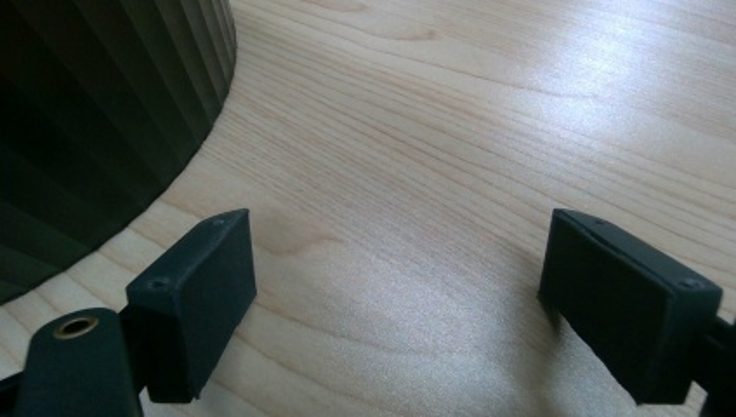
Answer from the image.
Need the farther of the surface at 568,278 and the surface at 627,174 from the camera. Reply in plain English.
Of the two, the surface at 568,278 and the surface at 627,174, the farther is the surface at 627,174.

How far into the scene is the surface at 417,119, counting from the camera? Reply in plain English.
The photo places the surface at 417,119 at a depth of 131 millimetres.

Who's closer to the camera, the surface at 519,358 or the surface at 573,101? Reply in plain English.
Looking at the surface at 519,358 and the surface at 573,101, what sits nearer the lens is the surface at 519,358.

Depth comparison between the surface at 724,322 and the surface at 479,254: which is farther? Reply in plain English.
When the surface at 724,322 and the surface at 479,254 are compared by camera distance, the farther is the surface at 479,254.

